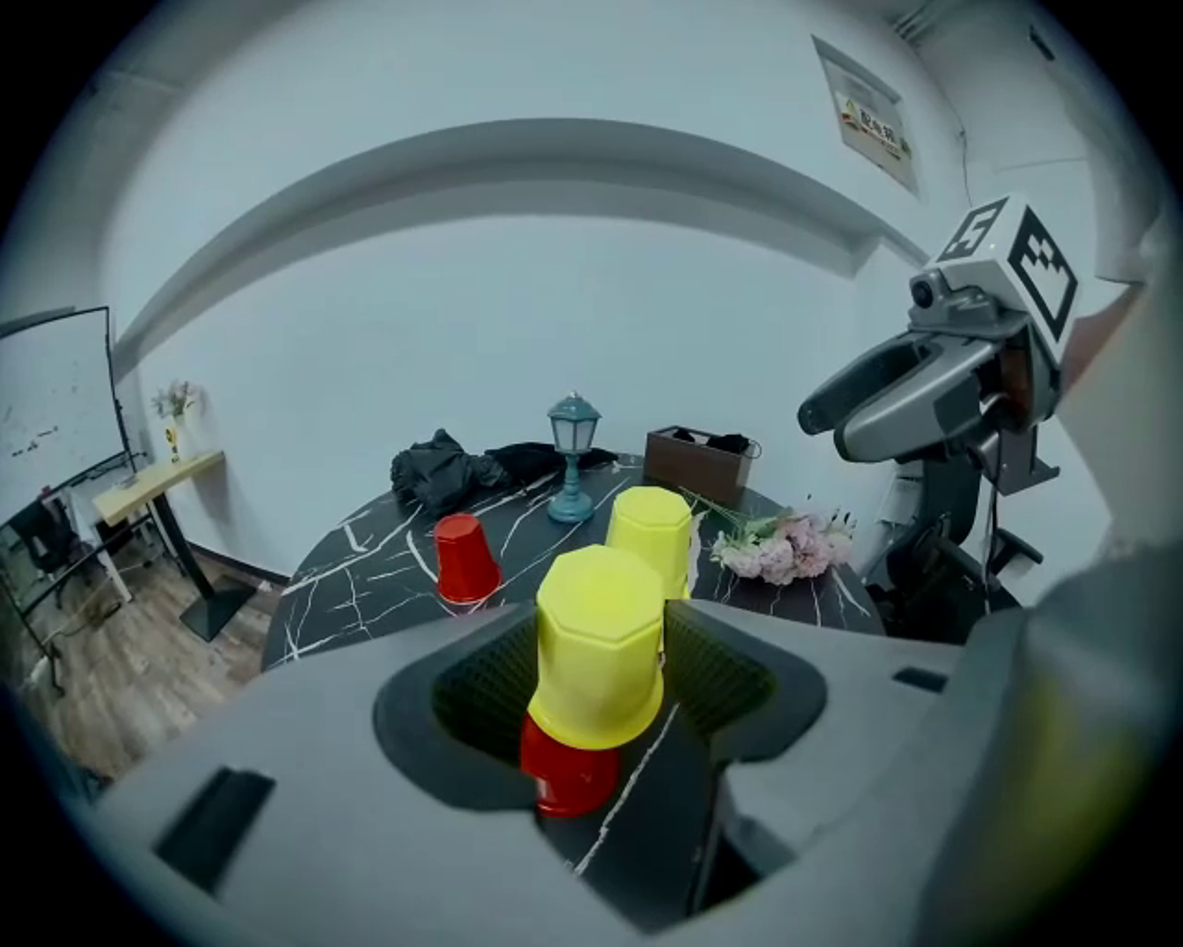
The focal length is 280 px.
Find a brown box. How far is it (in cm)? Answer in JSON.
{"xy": [712, 472], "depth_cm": 50.2}
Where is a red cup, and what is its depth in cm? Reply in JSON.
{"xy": [470, 578], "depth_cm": 26.3}
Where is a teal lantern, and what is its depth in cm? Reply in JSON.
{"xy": [573, 418], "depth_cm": 36.3}
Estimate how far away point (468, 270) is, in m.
0.564
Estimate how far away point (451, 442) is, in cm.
49.3
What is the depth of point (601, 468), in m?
0.635
